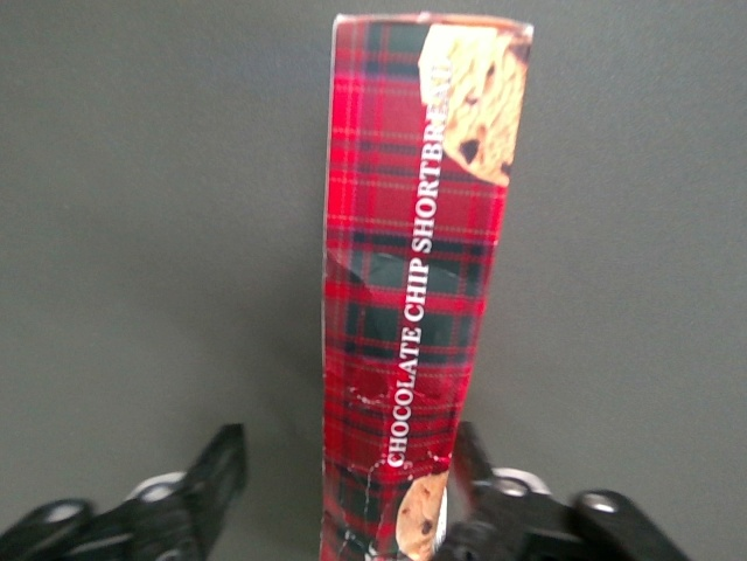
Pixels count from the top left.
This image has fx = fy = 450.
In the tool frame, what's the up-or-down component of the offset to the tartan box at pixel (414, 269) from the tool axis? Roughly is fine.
Up: 6 centimetres
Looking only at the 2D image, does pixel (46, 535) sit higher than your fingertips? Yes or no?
No
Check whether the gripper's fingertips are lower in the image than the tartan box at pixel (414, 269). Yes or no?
Yes
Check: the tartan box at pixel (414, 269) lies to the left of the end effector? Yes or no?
No
